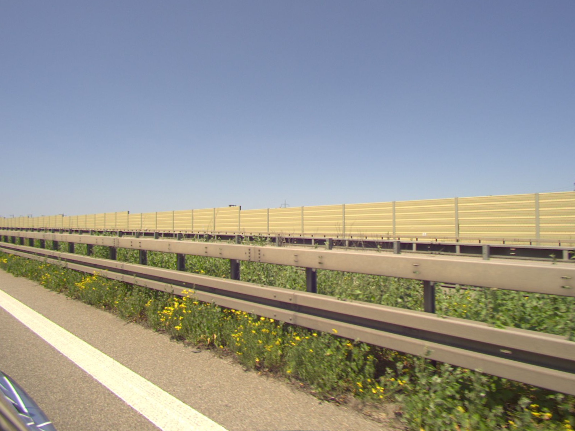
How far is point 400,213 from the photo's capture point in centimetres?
2885

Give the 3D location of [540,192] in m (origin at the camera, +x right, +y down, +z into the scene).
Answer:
(16.19, -1.42, 22.40)

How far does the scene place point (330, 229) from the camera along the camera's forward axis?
33678 mm

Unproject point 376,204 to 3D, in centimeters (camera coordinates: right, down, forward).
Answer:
(767, -95, 3041)

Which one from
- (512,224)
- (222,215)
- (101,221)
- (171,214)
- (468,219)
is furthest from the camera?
(101,221)

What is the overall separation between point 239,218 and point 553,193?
3063 cm

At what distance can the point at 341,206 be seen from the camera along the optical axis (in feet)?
107

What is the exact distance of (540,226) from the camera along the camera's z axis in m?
22.3

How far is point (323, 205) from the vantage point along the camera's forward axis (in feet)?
112

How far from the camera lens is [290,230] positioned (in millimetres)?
37072

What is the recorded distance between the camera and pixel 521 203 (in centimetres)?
2310

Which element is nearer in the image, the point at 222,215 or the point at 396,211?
the point at 396,211

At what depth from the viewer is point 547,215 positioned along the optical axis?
22118mm

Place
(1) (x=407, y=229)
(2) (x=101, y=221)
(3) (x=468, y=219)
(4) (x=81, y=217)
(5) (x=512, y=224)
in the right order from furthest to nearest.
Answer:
1. (4) (x=81, y=217)
2. (2) (x=101, y=221)
3. (1) (x=407, y=229)
4. (3) (x=468, y=219)
5. (5) (x=512, y=224)

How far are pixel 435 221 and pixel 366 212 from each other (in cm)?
603

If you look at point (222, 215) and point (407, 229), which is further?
point (222, 215)

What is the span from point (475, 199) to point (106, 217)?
2557 inches

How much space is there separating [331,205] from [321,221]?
191cm

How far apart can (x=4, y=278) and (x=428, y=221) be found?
25.5m

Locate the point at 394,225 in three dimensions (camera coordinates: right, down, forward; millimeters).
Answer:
(8802, 761, 29190)

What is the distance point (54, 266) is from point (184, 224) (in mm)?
40972

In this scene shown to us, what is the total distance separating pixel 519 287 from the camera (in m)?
2.41
